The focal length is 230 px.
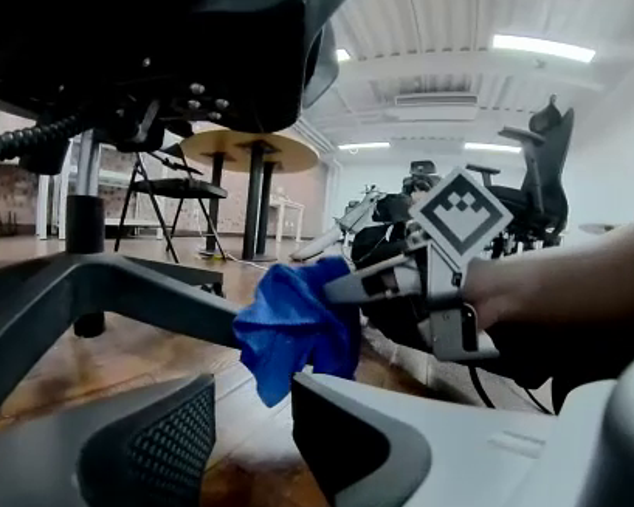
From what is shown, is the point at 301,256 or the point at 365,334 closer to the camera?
the point at 365,334

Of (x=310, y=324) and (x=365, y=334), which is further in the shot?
(x=365, y=334)

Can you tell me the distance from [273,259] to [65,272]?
4.665 ft

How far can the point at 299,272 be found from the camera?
267 millimetres

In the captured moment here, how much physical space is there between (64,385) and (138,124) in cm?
33.0

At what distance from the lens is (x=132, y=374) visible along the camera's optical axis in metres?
0.228

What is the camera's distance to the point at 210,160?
5.242 ft

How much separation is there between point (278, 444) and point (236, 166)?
74.67 inches

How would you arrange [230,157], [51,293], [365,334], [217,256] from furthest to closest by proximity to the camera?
1. [230,157]
2. [217,256]
3. [365,334]
4. [51,293]

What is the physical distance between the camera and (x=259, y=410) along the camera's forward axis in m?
0.244

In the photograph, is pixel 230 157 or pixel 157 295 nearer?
pixel 157 295

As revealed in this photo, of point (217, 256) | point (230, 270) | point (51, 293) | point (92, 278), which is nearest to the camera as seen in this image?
point (51, 293)

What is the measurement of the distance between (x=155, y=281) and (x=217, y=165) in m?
1.591

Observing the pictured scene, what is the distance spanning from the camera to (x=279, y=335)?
22.1 centimetres

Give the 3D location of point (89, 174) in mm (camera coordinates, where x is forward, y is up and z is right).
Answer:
(183, 100, -261)

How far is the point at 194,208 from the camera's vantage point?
2.950 meters

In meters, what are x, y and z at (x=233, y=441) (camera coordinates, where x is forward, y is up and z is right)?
(0.189, -0.194, -0.074)

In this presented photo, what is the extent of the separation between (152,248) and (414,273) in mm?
1652

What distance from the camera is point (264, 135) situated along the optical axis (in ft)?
3.914

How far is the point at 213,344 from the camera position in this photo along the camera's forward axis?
0.366 metres

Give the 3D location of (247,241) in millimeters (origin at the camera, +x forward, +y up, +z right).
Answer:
(1396, 79, -427)

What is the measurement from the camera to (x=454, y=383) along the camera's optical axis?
0.370 metres

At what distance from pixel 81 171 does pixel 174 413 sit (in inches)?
11.92
